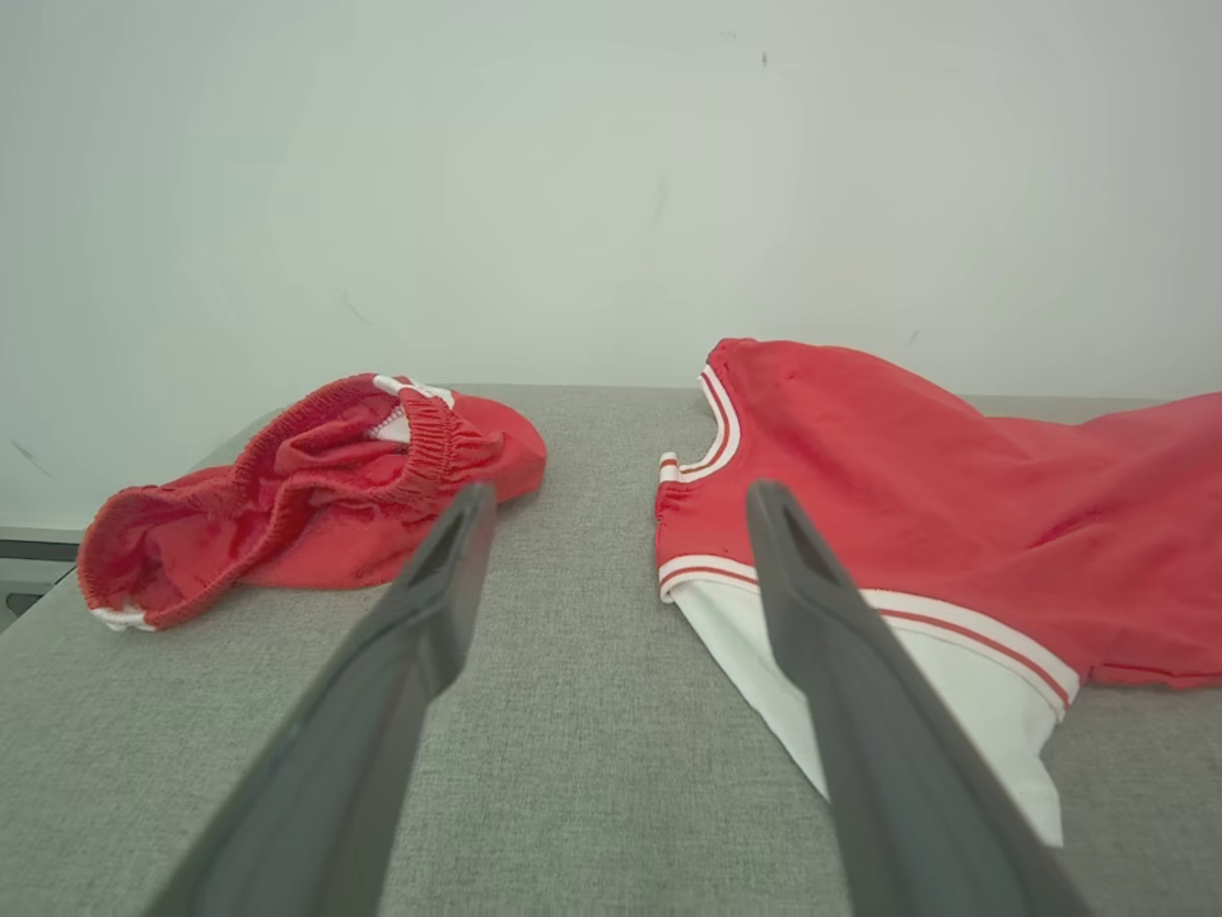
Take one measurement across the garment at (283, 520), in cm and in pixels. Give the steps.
Actual size ~ 21.6 cm
Opposite edges: (98, 617), (505, 406)
Size in the image = sqrt((505 - 98)**2 + (617 - 406)**2) = 458 px
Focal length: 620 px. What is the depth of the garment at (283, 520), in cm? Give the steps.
Depth = focal length * actual size / size in the image = 620 * 21.6 / 458 = 29.2 cm
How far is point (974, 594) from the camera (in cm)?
23.6
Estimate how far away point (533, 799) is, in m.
0.21
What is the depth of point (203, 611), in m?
0.28
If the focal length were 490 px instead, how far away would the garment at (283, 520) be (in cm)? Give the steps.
Depth = focal length * actual size / size in the image = 490 * 21.6 / 458 = 23.1 cm
